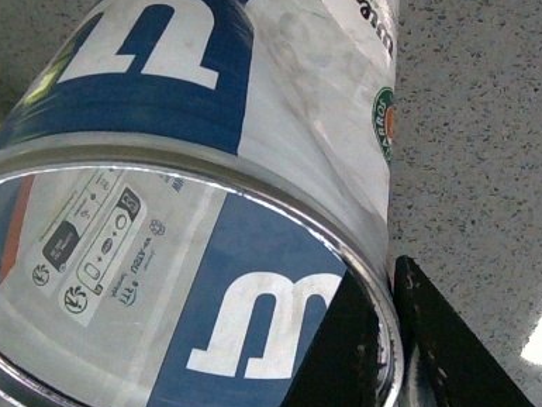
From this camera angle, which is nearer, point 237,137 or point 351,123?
point 237,137

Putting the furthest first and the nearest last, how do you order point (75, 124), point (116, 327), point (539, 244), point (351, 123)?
1. point (539, 244)
2. point (116, 327)
3. point (351, 123)
4. point (75, 124)

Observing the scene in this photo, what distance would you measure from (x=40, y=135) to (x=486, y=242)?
0.298 metres

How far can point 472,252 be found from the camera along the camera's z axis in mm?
333

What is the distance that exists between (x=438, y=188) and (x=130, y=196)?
0.222 meters

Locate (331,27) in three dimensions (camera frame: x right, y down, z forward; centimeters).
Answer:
(1.3, -3.8, 11.7)

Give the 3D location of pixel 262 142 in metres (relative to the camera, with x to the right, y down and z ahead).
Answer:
(-0.001, -0.008, 0.078)

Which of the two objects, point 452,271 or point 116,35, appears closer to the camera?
point 116,35

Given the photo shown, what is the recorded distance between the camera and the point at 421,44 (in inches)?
11.04

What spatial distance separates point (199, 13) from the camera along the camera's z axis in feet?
0.306

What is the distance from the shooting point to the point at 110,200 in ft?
0.439

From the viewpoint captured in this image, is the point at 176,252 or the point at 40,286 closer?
the point at 40,286

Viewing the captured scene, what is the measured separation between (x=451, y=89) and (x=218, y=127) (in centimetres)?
24.0

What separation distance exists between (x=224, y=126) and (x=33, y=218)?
2.38 inches

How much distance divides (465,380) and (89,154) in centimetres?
5.5

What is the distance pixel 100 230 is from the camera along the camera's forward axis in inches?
5.18

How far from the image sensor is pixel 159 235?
140mm

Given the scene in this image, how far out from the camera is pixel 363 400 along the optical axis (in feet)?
0.222

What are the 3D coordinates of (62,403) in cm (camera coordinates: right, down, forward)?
(-4.2, 4.0, 12.1)

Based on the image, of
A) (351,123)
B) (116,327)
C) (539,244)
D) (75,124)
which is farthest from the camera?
(539,244)

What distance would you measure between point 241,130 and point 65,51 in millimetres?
40

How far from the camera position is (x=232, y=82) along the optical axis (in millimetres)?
82

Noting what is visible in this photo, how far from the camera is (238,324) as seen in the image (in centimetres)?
13.7
